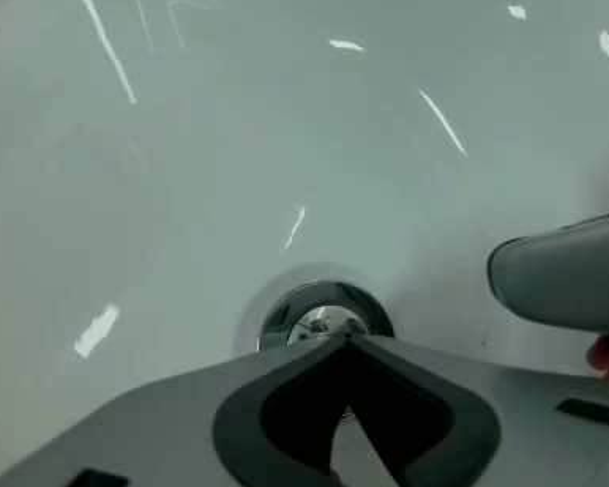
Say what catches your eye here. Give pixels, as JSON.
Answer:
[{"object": "stopper", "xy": [322, 317]}]

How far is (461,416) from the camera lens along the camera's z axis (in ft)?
0.153

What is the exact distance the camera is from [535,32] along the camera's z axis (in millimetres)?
89

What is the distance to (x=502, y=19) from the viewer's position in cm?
9.5

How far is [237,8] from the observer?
12.8 centimetres
